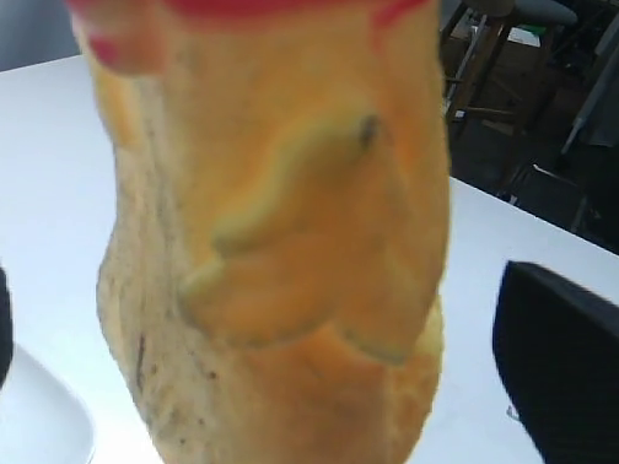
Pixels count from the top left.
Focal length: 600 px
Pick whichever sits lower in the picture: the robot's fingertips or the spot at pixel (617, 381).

the spot at pixel (617, 381)

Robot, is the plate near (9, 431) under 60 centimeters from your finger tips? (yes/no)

yes

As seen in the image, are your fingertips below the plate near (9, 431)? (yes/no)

no

